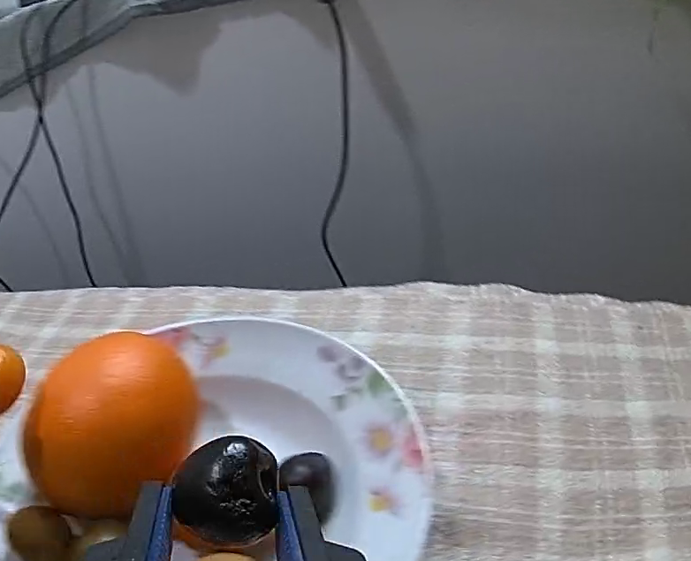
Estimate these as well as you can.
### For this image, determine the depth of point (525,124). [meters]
0.388

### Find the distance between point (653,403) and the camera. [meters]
0.228

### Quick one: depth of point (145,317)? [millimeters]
309

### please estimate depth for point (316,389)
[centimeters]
22.0

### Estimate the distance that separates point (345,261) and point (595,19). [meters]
0.299

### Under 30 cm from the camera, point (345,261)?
no

